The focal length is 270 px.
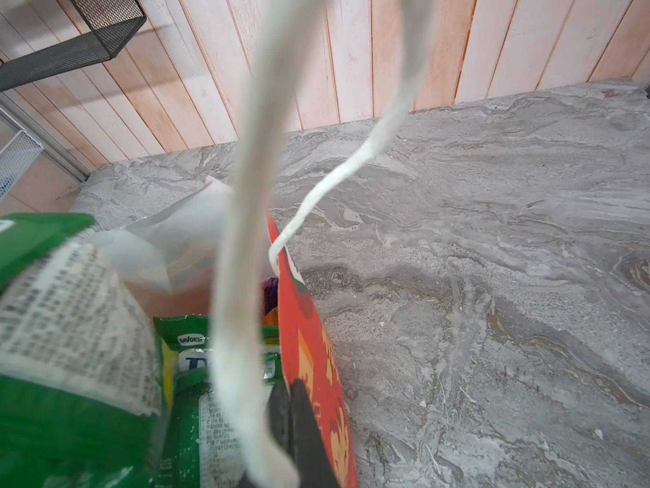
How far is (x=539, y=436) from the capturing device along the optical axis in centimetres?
28.8

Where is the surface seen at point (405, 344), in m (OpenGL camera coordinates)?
(0.092, -0.111, -0.340)

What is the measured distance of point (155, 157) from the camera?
62.4cm

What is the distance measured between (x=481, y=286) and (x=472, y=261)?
0.104 ft

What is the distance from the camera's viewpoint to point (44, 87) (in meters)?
0.492

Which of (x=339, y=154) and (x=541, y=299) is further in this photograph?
(x=339, y=154)

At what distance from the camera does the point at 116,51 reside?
315 millimetres

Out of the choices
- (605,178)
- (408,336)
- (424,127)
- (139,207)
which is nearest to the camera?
(408,336)

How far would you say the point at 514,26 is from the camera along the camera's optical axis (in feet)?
1.421

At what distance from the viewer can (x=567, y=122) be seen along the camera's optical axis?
0.460 metres

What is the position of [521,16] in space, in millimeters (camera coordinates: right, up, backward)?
(272, 300, -423)

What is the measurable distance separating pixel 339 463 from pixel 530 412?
0.764 ft

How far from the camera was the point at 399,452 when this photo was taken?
0.292 meters

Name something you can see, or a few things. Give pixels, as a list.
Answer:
- white cord handle [245, 253]
- green snack [22, 338]

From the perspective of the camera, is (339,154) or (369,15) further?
(339,154)

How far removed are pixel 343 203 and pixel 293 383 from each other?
0.385 metres

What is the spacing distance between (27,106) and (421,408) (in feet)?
3.030

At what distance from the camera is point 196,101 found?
1.707 feet
